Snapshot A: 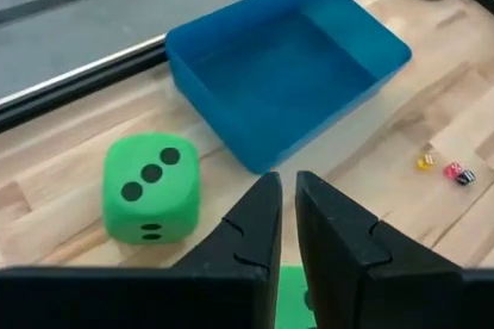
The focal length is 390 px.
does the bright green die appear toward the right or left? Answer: left
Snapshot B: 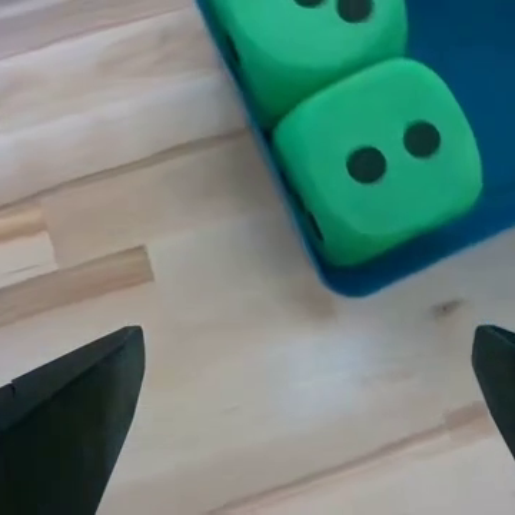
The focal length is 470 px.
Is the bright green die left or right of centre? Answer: right
